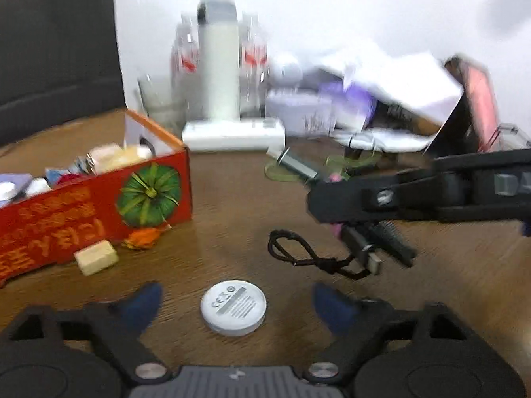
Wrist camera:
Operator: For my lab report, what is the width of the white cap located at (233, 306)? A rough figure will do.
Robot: approx. 0.04 m
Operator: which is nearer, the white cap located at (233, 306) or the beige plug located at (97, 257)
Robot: the white cap
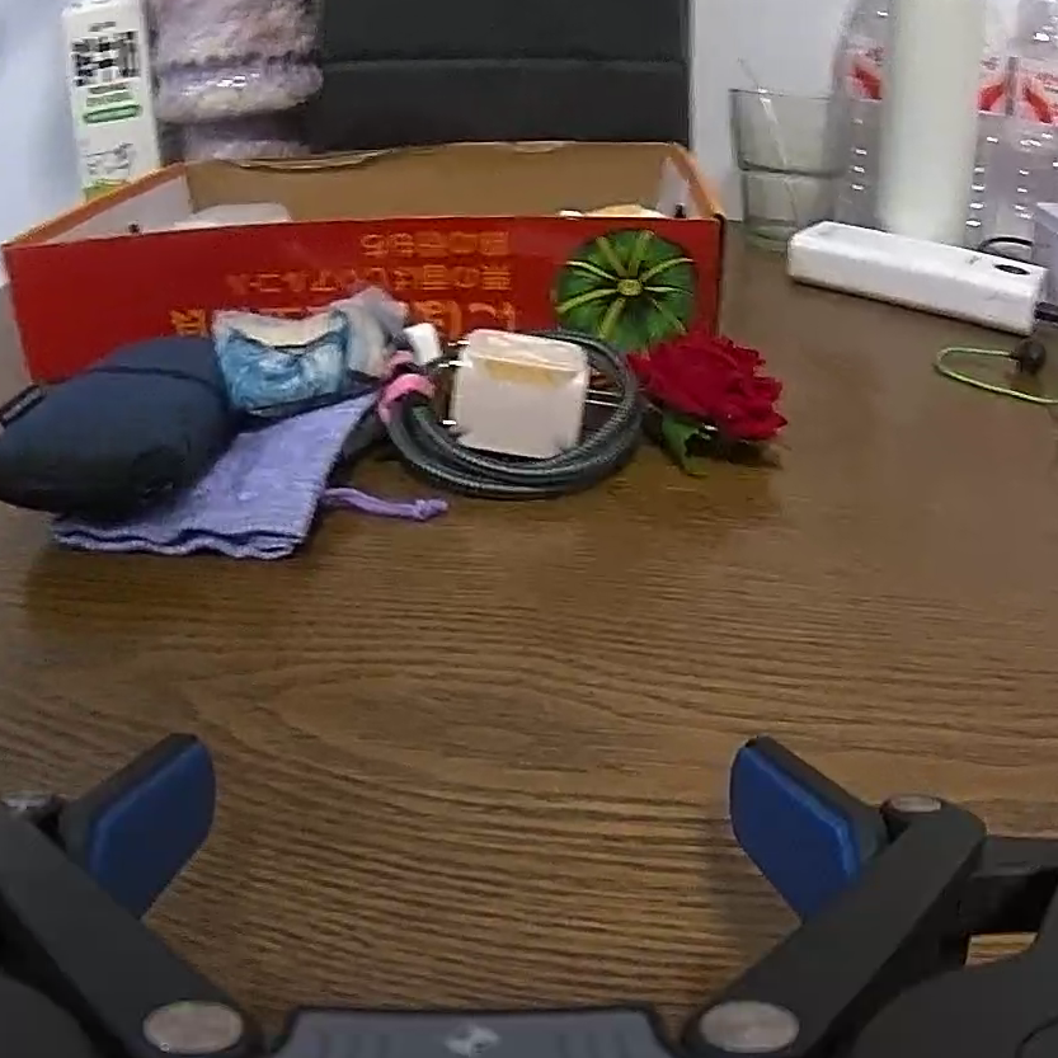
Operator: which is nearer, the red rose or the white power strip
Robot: the red rose
